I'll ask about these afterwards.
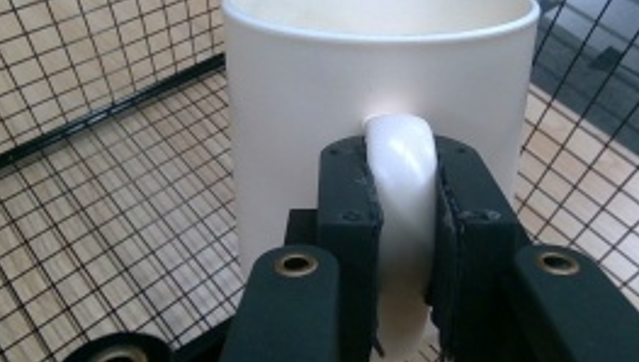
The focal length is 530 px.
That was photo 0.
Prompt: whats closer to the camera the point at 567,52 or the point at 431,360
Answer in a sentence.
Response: Comparing how far the point at 567,52 and the point at 431,360 are from the camera, the nearer is the point at 431,360.

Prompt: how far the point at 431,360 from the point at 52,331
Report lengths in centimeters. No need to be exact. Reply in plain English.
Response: Straight-line distance, the point at 431,360 to the point at 52,331: 15 centimeters.

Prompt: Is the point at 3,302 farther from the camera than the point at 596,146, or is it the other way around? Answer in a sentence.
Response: Of the point at 3,302 and the point at 596,146, the more remote from the camera is the point at 596,146.

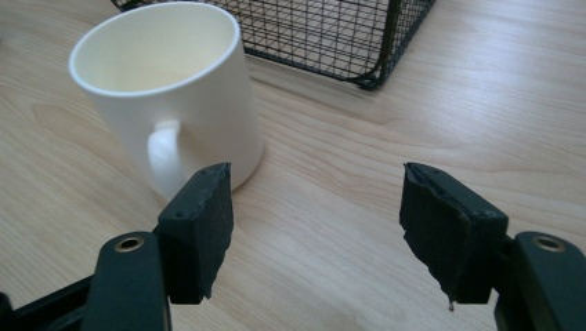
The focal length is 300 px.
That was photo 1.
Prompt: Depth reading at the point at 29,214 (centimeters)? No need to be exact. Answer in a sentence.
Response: The distance from the camera to the point at 29,214 is 20 centimeters.

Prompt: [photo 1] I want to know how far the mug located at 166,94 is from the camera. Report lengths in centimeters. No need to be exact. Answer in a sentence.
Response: The estimated depth of the mug located at 166,94 from the camera is 12 centimeters.

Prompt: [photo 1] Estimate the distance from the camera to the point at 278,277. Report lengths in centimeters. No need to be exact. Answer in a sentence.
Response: From where the picture was taken, the point at 278,277 is about 16 centimeters away.

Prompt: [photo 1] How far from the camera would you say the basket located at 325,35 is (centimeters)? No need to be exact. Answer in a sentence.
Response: The estimated depth of the basket located at 325,35 from the camera is 30 centimeters.

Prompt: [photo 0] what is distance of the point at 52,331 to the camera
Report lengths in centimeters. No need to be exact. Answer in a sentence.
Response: The camera is separated from the point at 52,331 by 22 centimeters.

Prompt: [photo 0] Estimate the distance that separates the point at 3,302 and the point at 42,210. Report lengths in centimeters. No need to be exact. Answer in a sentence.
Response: The actual distance between the point at 3,302 and the point at 42,210 is close to 4 centimeters.

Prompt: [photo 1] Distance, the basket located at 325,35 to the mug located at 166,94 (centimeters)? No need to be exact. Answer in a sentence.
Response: distance from the basket located at 325,35 to the mug located at 166,94 is roughly 22 centimeters

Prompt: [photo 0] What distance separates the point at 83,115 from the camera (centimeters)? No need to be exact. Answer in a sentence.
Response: The estimated depth of the point at 83,115 from the camera is 28 centimeters.

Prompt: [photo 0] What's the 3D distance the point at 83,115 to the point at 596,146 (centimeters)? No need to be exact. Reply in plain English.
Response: Straight-line distance, the point at 83,115 to the point at 596,146: 29 centimeters.

